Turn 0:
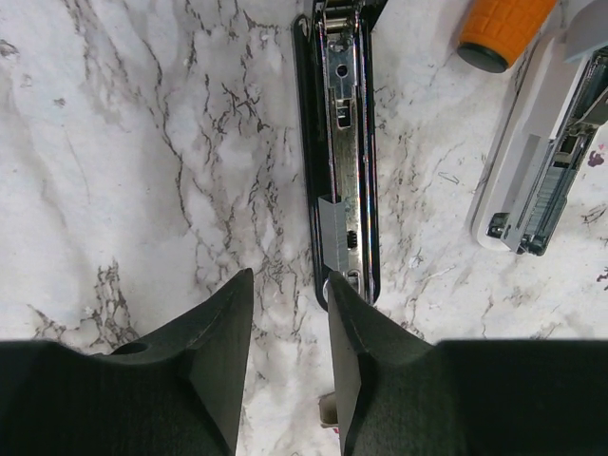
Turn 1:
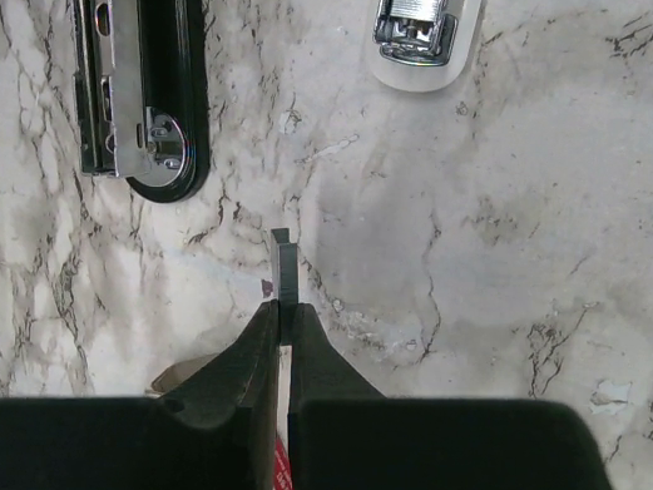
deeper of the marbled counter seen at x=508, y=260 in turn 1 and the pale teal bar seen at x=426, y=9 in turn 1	the marbled counter
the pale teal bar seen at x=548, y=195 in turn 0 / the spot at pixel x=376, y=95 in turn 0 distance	0.092 m
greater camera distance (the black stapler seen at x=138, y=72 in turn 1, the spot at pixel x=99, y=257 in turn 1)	the spot at pixel x=99, y=257 in turn 1
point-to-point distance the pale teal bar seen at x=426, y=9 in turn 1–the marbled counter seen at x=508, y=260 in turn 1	0.080 m
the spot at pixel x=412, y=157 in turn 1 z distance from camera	0.159 m
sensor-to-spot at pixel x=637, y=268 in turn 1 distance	0.148 m
